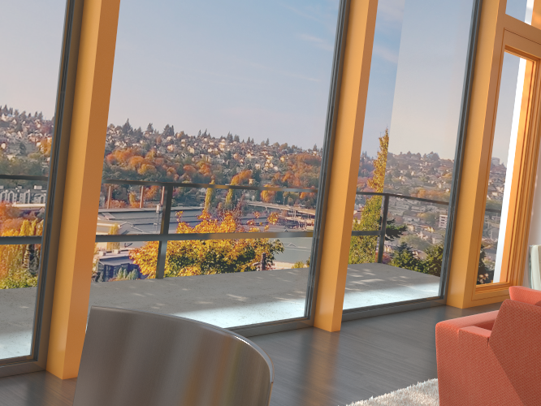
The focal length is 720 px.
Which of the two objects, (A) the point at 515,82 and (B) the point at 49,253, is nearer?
(B) the point at 49,253

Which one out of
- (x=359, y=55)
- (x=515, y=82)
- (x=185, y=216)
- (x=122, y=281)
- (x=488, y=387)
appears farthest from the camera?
(x=515, y=82)

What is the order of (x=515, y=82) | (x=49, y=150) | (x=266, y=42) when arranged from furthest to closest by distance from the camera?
(x=515, y=82)
(x=266, y=42)
(x=49, y=150)

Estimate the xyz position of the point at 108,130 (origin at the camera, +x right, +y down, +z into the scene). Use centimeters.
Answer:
(-89, -40, 392)

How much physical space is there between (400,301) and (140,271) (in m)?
2.87

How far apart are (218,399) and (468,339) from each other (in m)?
1.99

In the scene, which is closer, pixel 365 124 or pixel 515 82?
pixel 365 124

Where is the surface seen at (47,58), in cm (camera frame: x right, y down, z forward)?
(-113, -73, 360)

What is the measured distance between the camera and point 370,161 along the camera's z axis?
575 cm

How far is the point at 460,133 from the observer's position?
6.72m

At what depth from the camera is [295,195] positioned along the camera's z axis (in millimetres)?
5138

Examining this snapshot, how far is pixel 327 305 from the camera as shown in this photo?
536 centimetres

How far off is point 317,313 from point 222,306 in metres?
0.95

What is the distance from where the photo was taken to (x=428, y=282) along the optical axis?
21.8 feet

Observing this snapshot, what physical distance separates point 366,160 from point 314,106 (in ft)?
2.58

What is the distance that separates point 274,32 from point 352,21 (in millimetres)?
775

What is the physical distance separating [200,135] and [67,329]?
1416 millimetres

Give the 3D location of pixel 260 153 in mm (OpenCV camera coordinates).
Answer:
(-69, -336, 4820)

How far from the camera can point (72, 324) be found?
371cm

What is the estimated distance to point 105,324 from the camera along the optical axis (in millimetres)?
1384

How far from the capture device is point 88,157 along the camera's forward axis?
3633 millimetres

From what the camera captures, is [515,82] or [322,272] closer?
[322,272]

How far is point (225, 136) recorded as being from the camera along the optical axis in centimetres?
457
